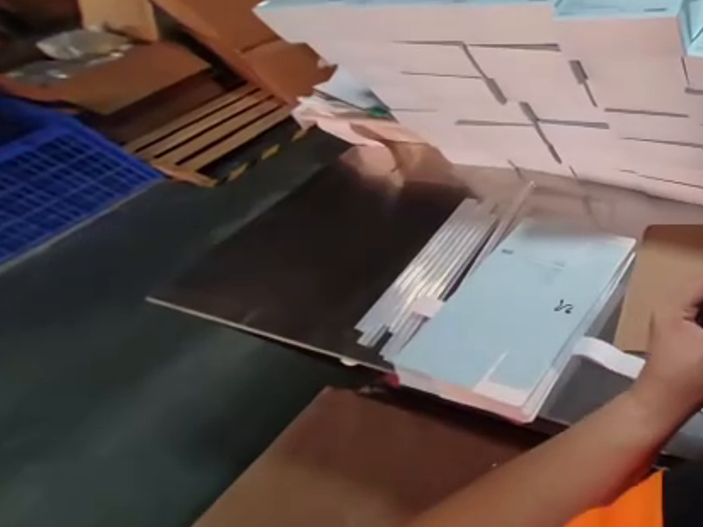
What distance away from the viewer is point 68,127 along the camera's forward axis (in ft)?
9.678

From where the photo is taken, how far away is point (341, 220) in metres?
1.602

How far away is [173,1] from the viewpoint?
104.52 inches

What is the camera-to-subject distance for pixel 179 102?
3647mm

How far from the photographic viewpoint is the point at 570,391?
80.0cm

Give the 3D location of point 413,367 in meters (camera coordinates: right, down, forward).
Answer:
(0.073, 0.184, 0.870)

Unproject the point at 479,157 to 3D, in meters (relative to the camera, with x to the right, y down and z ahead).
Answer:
(0.175, -0.238, 1.077)

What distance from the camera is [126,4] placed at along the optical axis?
10.417ft

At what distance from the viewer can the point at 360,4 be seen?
71.0cm

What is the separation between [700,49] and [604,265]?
43.8 centimetres

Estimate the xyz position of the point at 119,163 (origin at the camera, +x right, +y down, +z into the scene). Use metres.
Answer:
(-0.875, -0.596, 3.205)

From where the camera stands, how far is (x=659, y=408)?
0.345 metres

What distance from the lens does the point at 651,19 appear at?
1.453 ft
